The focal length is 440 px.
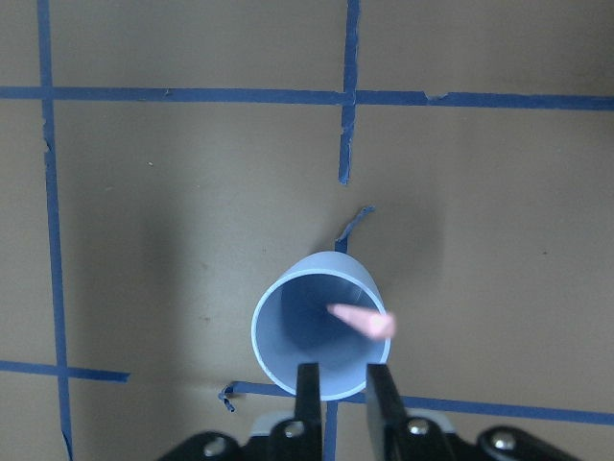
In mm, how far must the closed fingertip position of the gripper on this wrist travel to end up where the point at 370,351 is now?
116

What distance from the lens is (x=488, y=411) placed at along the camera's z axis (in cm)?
35.7

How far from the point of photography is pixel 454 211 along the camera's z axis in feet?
1.095

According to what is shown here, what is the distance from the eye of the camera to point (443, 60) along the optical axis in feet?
1.042

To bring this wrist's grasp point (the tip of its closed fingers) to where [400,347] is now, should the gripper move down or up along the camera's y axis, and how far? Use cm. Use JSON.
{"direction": "down", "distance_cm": 3.6}

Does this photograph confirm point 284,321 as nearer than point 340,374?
No

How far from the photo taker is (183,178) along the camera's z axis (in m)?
0.353

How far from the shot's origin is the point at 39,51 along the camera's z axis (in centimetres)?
34.8

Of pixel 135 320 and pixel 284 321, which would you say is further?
pixel 135 320

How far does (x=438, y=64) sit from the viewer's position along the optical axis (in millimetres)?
318

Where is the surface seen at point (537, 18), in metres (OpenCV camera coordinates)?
(0.156, -0.145, 0.306)

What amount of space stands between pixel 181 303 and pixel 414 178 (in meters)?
0.215

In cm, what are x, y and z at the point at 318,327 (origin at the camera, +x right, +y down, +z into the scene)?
(0.4, 7.5, 33.4)

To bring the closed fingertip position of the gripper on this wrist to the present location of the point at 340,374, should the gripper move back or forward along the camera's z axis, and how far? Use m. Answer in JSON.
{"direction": "forward", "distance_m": 0.114}

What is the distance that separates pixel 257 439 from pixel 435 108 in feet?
0.904

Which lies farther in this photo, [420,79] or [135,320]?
[135,320]

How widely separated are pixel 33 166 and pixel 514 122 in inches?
14.97

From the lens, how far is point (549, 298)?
1.105 feet

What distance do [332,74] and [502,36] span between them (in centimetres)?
12.2

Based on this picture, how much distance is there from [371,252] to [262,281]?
9.1 centimetres

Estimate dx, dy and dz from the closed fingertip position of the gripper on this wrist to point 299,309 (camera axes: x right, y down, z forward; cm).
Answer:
(-2.1, 0.3, 18.0)

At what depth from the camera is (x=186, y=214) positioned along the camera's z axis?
0.357 meters

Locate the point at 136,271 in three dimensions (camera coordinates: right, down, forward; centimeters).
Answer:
(-14.7, 3.6, 37.0)

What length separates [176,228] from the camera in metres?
0.360

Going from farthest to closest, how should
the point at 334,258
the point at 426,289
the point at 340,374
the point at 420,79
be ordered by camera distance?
the point at 426,289 → the point at 420,79 → the point at 334,258 → the point at 340,374

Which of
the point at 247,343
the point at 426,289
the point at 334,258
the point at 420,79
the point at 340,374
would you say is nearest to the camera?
the point at 340,374

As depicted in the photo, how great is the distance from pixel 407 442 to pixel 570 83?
0.986ft
